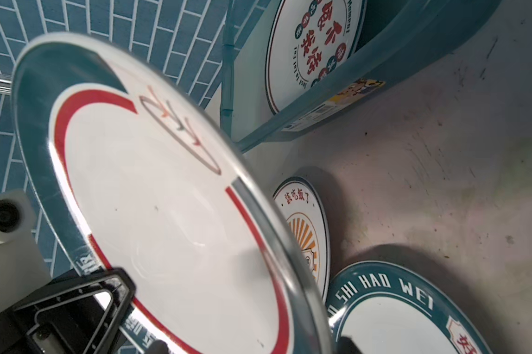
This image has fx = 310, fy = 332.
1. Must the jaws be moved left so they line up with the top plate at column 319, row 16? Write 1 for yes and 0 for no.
0
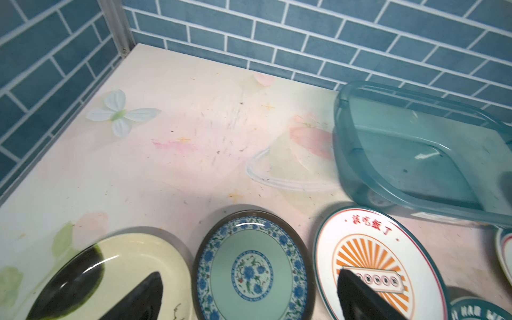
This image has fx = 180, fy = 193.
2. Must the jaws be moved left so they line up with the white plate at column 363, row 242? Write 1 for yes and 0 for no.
0
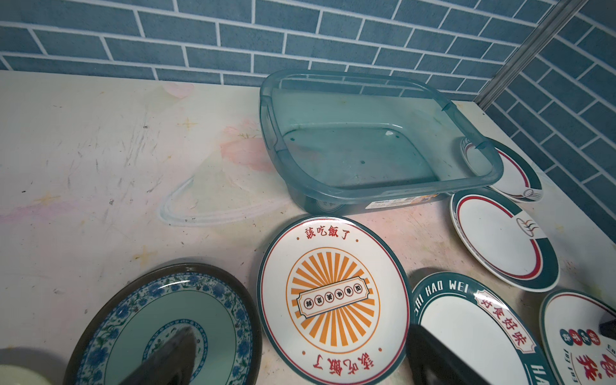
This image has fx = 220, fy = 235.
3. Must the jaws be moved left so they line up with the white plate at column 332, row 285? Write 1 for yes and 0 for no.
0
